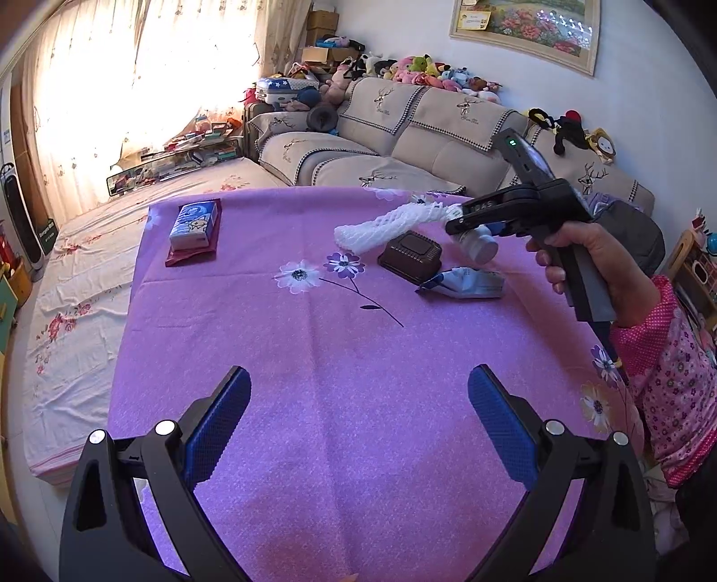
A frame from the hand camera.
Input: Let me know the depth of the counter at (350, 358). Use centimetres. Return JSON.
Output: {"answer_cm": 23.2}
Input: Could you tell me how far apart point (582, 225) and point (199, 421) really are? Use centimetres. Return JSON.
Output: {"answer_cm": 30.2}
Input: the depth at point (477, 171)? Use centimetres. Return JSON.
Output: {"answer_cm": 121.9}
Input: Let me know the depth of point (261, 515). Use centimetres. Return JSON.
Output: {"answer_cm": 12.9}
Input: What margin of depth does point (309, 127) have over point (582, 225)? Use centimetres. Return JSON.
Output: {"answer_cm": 160.0}
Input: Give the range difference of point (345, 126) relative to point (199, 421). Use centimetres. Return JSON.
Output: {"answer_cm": 172.9}
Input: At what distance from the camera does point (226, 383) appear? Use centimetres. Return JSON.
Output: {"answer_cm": 9.4}
